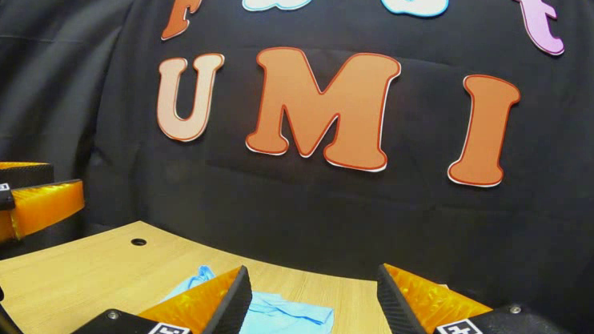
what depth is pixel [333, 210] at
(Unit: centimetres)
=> ~61.1 cm
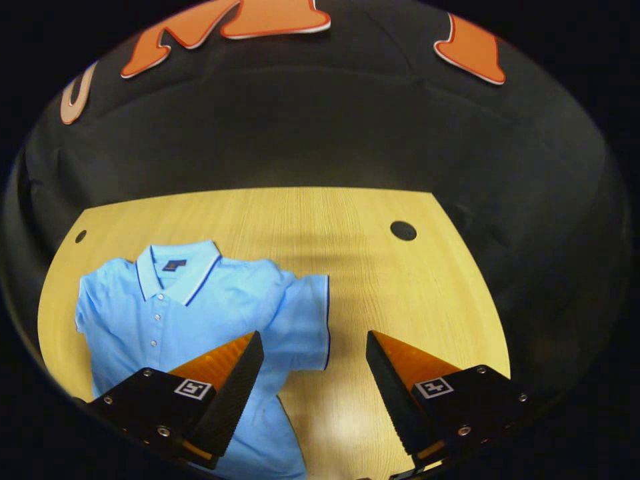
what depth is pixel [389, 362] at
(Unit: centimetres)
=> ~9.7 cm
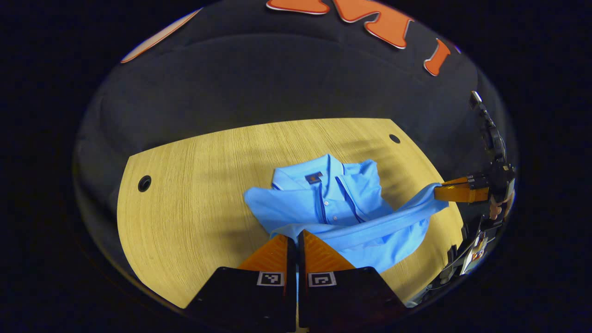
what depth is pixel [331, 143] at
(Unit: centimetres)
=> ~42.2 cm
